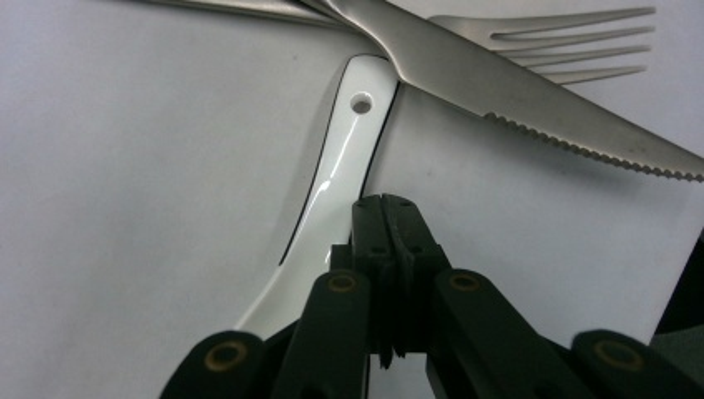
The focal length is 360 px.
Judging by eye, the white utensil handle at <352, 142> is 11.4 cm from the camera.
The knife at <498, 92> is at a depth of 10.1 cm.
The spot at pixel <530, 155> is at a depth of 11.7 cm.
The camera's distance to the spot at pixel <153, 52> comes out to 11.4 cm.
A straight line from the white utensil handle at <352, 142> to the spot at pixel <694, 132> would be 11.5 cm long.
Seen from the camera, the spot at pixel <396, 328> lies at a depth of 7.7 cm.
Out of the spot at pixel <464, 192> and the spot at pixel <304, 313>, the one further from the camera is the spot at pixel <464, 192>.
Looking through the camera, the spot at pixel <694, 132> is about 12.0 cm away.
